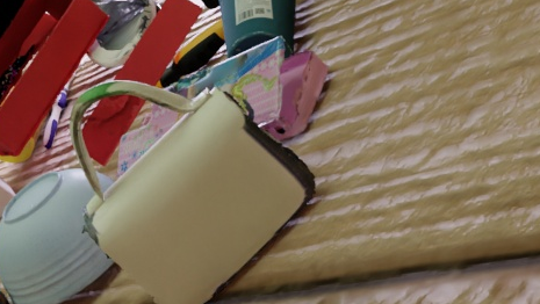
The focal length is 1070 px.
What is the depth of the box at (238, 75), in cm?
94.8
